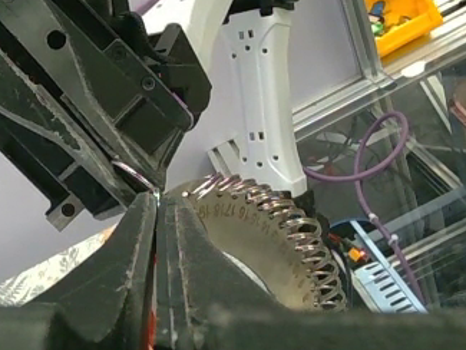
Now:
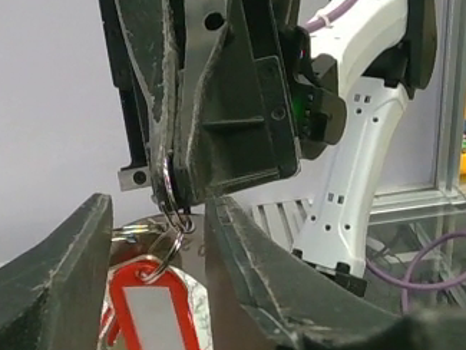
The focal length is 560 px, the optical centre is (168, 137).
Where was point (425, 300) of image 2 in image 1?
[377, 184]
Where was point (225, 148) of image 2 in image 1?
moved
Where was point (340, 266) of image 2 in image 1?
[282, 193]
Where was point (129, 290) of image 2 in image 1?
hidden
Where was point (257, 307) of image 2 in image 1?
on the gripper
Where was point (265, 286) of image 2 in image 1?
on the gripper
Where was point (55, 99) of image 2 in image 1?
out of view
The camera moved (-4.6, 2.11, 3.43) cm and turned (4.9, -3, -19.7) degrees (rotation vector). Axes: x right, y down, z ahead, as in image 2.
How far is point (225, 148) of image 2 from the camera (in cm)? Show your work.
In image 1: it moved, so can't triangulate
Depth by eye ≈ 20.9 cm
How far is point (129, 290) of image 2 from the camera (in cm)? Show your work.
In image 1: hidden, so can't triangulate
Depth by eye ≈ 15.3 cm
